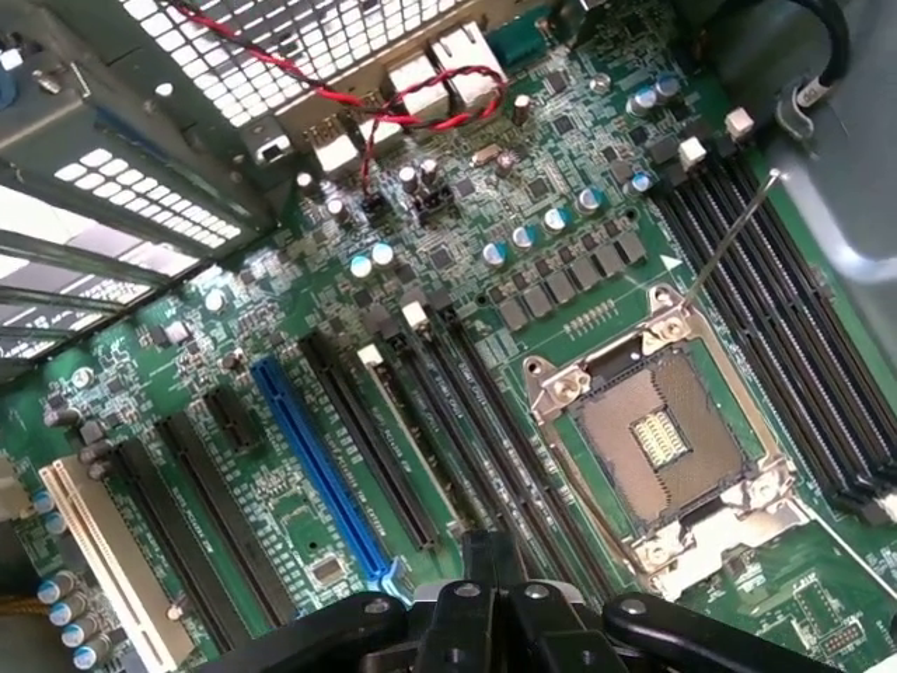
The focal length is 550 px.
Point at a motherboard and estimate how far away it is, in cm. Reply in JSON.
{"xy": [463, 347], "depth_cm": 20.5}
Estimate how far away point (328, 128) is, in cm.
19.6
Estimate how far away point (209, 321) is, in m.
0.212
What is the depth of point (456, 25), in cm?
18.3
